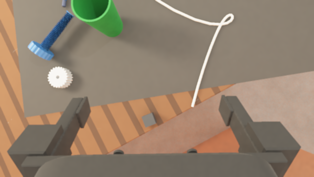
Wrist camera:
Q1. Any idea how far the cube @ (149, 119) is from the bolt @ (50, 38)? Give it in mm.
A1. 270 mm.

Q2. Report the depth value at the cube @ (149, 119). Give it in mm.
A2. 372 mm.

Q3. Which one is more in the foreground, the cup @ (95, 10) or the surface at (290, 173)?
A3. The cup @ (95, 10).

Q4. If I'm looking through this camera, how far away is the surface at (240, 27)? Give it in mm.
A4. 387 mm.

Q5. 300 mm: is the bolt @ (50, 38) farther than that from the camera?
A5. Yes.

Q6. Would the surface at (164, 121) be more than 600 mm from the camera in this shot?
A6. No.

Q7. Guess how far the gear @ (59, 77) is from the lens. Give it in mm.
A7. 398 mm.

